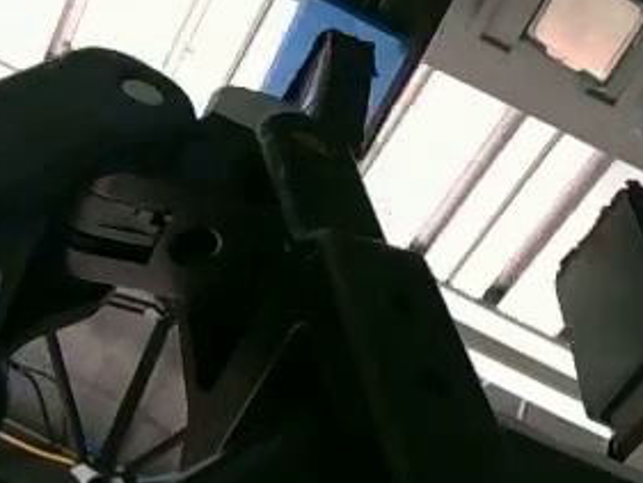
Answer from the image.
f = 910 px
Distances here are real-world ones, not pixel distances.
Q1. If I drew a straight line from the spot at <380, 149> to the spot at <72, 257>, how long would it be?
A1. 10.4 inches

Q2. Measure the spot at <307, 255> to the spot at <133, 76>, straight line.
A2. 1.3 inches

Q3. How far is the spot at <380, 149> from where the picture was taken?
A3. 14.1 inches

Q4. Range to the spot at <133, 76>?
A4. 4.3 inches

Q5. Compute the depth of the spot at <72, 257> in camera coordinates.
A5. 4.0 inches

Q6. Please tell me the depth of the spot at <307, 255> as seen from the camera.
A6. 3.6 inches

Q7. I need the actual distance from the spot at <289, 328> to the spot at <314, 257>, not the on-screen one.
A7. 0.3 inches

